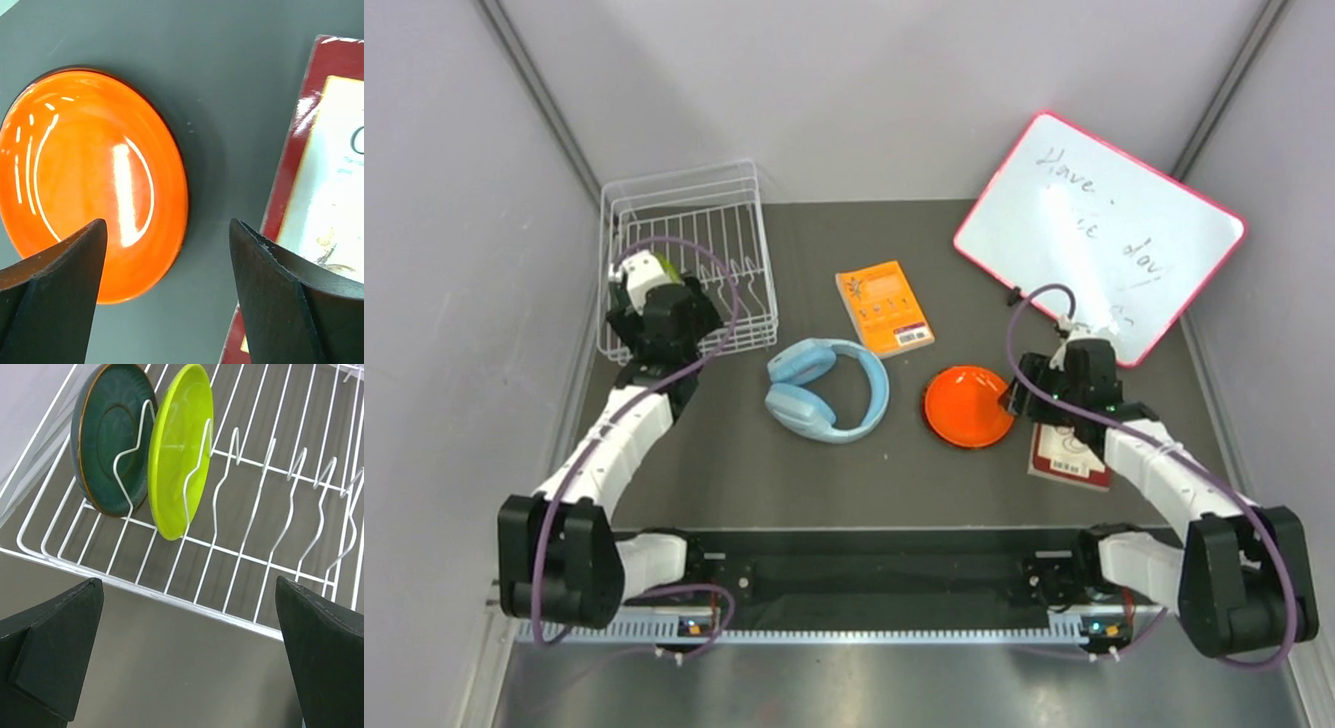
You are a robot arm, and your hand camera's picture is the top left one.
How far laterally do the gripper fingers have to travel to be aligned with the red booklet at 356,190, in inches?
3.5 in to the right.
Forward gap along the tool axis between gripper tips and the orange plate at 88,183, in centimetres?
5.3 cm.
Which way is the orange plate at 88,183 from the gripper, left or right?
Left.
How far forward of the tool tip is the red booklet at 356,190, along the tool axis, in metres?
0.007 m.
